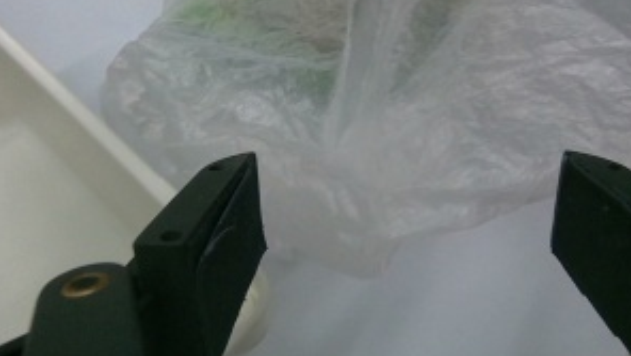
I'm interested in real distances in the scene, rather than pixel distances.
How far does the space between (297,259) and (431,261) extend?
0.196 feet

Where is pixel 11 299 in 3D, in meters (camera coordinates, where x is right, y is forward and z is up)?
(-0.114, 0.188, -0.045)

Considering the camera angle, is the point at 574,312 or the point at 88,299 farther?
the point at 574,312

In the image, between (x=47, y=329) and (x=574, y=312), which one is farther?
(x=574, y=312)

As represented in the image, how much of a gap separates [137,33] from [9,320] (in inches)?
6.26

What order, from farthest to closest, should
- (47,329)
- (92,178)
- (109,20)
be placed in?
(109,20), (92,178), (47,329)

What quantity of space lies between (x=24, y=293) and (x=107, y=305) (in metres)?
0.15

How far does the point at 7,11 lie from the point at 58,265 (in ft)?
0.54

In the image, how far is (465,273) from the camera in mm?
202

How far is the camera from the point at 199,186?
8.5 cm

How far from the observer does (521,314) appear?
0.20 metres

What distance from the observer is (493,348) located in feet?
0.62

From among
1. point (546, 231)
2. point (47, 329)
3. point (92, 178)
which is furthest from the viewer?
point (546, 231)

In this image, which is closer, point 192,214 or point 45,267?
point 192,214

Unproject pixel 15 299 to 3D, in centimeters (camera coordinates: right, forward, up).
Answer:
(-11.2, 18.8, -4.5)

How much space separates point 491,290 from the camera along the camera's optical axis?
0.20 m

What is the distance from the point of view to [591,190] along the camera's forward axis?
3.17 inches

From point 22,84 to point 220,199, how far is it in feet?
0.40

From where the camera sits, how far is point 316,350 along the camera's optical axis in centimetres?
18.7

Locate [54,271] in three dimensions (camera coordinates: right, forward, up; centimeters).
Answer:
(-10.2, 19.3, -3.6)

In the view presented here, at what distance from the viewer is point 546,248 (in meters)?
0.21

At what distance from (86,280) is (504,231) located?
186 mm

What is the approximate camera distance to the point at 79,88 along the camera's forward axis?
0.809 ft
